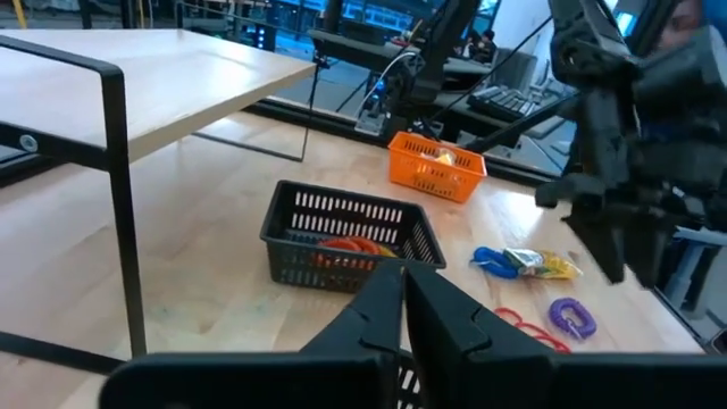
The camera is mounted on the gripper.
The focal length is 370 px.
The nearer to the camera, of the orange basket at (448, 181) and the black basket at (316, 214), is the black basket.
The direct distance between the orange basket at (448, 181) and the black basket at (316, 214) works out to 253 millimetres.
